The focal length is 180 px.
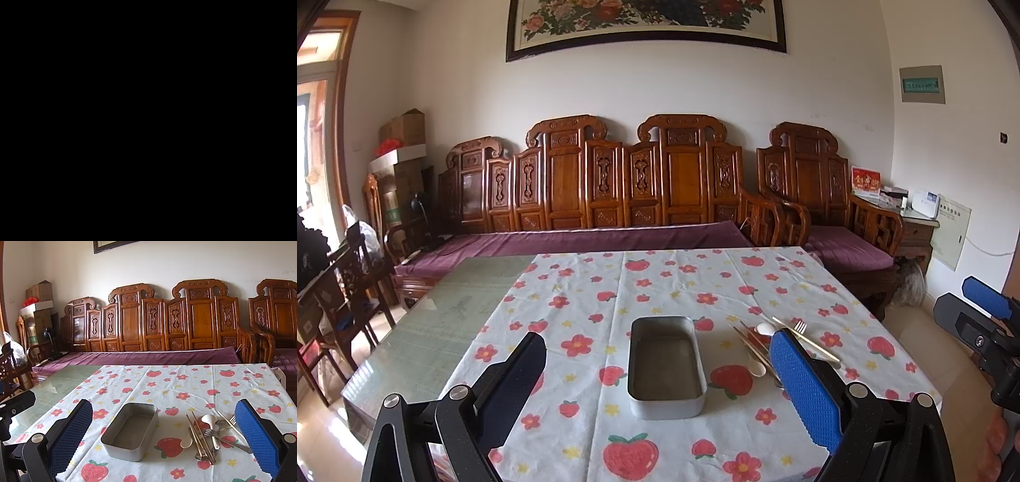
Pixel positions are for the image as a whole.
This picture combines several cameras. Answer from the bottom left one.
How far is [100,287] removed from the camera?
5.957ft

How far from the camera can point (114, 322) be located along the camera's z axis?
181.1cm

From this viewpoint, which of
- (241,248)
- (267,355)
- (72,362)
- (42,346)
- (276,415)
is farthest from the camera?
(42,346)

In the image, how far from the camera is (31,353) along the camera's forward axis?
5.500ft

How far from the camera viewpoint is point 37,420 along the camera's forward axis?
0.618m

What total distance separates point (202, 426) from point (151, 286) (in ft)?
4.867

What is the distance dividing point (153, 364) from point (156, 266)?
97.3 cm

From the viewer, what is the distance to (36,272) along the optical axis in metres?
2.054

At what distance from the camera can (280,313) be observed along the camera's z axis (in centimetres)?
121.4

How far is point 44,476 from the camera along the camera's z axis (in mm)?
50

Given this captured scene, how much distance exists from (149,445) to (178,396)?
0.273m

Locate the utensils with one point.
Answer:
[211, 436]

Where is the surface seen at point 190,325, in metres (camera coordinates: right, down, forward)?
(0.380, -0.324, 1.540)

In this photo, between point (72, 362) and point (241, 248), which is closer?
point (241, 248)

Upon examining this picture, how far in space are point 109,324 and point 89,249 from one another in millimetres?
984

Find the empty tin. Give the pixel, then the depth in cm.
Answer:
(131, 434), 52.5 cm

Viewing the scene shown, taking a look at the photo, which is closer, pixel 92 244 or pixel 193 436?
pixel 193 436

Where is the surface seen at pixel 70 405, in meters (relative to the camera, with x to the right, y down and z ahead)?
(-0.356, 0.202, 0.723)

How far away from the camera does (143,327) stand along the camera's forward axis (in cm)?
169.6
